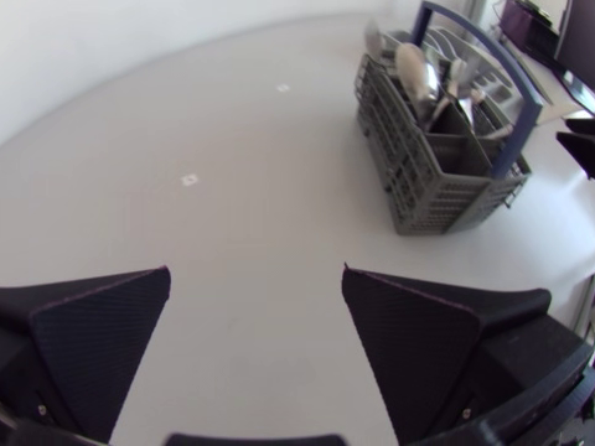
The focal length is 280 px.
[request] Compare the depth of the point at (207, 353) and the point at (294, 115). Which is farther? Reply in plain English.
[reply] The point at (294, 115) lies farther out.
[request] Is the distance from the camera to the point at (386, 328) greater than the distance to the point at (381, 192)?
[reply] No.
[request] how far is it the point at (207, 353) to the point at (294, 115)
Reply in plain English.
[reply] About 13.6 in apart.
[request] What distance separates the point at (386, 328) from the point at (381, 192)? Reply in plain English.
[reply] The distance is about 11.4 in.
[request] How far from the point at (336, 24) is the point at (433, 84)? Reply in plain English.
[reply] roughly 21.9 in
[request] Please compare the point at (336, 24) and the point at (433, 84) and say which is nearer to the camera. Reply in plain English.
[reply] The closer one is the point at (433, 84).
